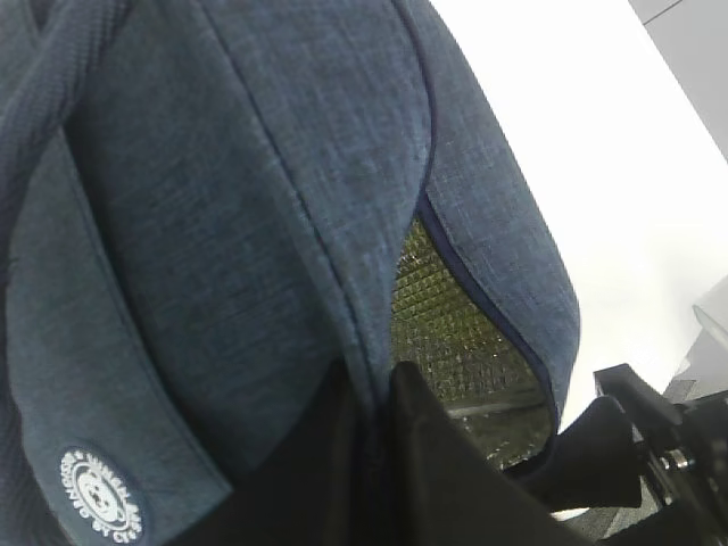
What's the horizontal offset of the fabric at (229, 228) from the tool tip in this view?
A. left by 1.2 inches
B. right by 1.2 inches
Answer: A
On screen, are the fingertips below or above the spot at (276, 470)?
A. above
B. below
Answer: A
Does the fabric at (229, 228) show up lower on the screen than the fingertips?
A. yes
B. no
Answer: B
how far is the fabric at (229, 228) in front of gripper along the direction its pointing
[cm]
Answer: 0.5 centimeters
